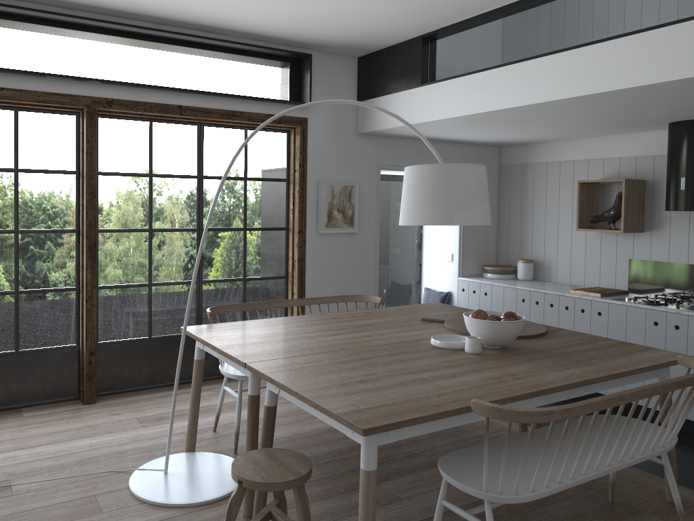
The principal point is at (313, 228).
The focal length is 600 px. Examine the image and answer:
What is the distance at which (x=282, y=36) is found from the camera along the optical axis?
484cm

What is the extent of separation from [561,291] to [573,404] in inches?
138

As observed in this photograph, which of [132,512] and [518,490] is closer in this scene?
[518,490]

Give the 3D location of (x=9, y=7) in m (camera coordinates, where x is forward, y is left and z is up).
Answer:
(3.99, 2.03, 1.47)

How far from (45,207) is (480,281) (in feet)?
13.3

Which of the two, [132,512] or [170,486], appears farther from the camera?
[170,486]

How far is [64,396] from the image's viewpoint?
176 inches

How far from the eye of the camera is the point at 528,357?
2947 mm

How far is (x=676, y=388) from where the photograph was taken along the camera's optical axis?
7.88 ft

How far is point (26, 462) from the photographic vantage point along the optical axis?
11.2 feet

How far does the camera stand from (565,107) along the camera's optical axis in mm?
3967

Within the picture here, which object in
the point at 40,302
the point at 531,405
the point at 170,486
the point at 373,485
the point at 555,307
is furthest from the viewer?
the point at 555,307

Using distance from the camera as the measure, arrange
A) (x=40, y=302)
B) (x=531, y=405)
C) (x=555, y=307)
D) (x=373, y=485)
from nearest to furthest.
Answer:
(x=373, y=485) → (x=531, y=405) → (x=40, y=302) → (x=555, y=307)

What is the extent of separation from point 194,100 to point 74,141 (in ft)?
3.15

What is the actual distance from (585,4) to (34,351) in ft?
14.3

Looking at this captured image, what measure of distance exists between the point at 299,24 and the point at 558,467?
11.3 ft

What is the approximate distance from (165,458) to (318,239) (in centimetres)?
245

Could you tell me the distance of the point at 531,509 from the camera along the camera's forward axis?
2955mm

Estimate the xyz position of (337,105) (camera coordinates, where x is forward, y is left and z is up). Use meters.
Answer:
(5.42, -0.23, 1.11)

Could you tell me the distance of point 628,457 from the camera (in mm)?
2474

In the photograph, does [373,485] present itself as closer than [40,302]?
Yes

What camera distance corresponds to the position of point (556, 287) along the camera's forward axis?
5585mm

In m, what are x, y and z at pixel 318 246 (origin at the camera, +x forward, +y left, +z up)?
(5.38, -0.06, -0.16)
